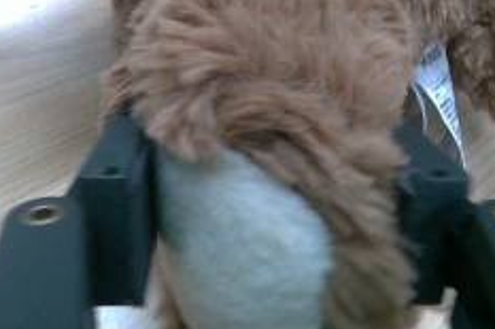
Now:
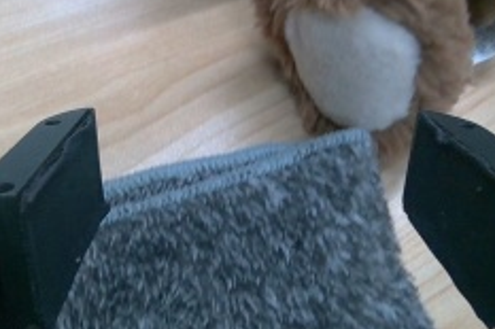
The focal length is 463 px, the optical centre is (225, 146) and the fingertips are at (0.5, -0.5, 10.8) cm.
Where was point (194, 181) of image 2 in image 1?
out of view
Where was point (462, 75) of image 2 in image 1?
[400, 299]
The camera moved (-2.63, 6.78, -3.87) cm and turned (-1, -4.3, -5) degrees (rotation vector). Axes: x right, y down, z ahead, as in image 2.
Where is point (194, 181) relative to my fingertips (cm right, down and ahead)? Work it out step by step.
Match in image 1: out of view, so can't triangulate
Estimated depth ≈ 14.6 cm
Right of the camera = (x - centre x) × depth / focal length = (194 - 225) × 14.6 / 463 = -1.0 cm
Down from the camera = (y - centre y) × depth / focal length = (181 - 146) × 14.6 / 463 = 1.1 cm
From the fingertips = (right, down, depth) - fingertips = (-1.0, 1.1, 14.6) - (0.5, -0.5, 10.8) = (-1.5, 1.6, 3.8) cm
Would closing now pinch that exact spot? no
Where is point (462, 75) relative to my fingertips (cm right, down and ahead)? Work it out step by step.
Match in image 1: (400, 299)
Lens distortion: small
With the camera's turn undone = (400, 299) rotated by (1, 4.3, 5) degrees = (425, 311)
Disparity in y = 311 - 75 = 236 px
Pixels from centre = 311 - 146 = 165 px
Depth = (focal length × move down - pixels from centre × move ahead) / disparity = (463 × 6.78 - 165 × (-3.87)) / 236 = (3139.14 - (-638.55)) / 236 = 3777.69 / 236 = 16.0 cm
Right of the camera = (x - centre x) × depth / focal length = (462 - 225) × 16.0 / 463 = 8.2 cm
Down from the camera = (y - centre y) × depth / focal length = (75 - 146) × 16.0 / 463 = -2.5 cm
From the fingertips = (right, down, depth) - fingertips = (8.2, -2.5, 16.0) - (0.5, -0.5, 10.8) = (7.7, -2.0, 5.2) cm
Would closing now pinch that exact spot? no
